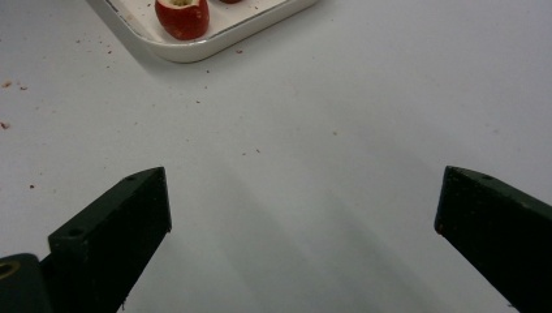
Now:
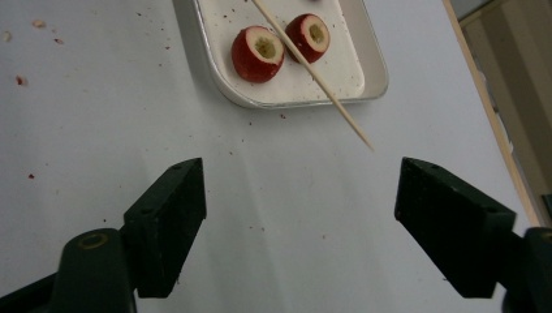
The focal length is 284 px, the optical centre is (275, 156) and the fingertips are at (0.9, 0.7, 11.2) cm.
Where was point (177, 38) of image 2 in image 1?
[115, 41]
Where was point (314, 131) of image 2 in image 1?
[280, 47]
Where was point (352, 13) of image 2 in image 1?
out of view
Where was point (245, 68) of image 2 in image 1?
[173, 26]
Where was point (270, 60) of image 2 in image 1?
[188, 5]
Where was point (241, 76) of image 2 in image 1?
[178, 38]
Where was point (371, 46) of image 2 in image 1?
out of view
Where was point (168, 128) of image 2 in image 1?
[131, 108]
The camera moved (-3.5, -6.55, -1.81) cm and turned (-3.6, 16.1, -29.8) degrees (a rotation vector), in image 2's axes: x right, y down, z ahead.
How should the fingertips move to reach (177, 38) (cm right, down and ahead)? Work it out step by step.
Match in image 1: (115, 41)
Lens distortion: small
Corrected for the turn = (115, 41) rotated by (3.6, -16.1, 29.8) degrees = (94, -109)
Disparity in y = -109 - 38 = -147 px
Pixels from centre = -109 - 156 = -265 px
Depth = (focal length * move down - pixels from centre * move ahead) / disparity = (284 * (-6.55) - (-265) * (-1.81)) / (-147) = (-1860.2 - 479.65) / (-147) = -2339.85 / (-147) = 15.9 cm
Right of the camera = (x - centre x) * depth / focal length = (177 - 275) * 15.9 / 284 = -5.5 cm
Down from the camera = (y - centre y) * depth / focal length = (38 - 156) * 15.9 / 284 = -6.6 cm
From the fingertips = (right, down, depth) - fingertips = (-5.5, -6.6, 15.9) - (0.9, 0.7, 11.2) = (-6.4, -7.3, 4.7) cm
Between the fingers? no
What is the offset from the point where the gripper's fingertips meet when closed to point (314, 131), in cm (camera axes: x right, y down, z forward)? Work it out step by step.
Match in image 1: (280, 47)
Lens distortion: small
Corrected for the turn = (280, 47) rotated by (3.6, -16.1, 29.8) degrees = (262, 23)
Disparity in y = 23 - 131 = -108 px
Pixels from centre = 23 - 156 = -133 px
Depth = (focal length * move down - pixels from centre * move ahead) / disparity = (284 * (-6.55) - (-133) * (-1.81)) / (-108) = (-1860.2 - 240.73) / (-108) = -2100.93 / (-108) = 19.5 cm
Right of the camera = (x - centre x) * depth / focal length = (314 - 275) * 19.5 / 284 = 2.7 cm
Down from the camera = (y - centre y) * depth / focal length = (131 - 156) * 19.5 / 284 = -1.7 cm
From the fingertips = (right, down, depth) - fingertips = (2.7, -1.7, 19.5) - (0.9, 0.7, 11.2) = (1.8, -2.4, 8.3) cm
Between the fingers? no
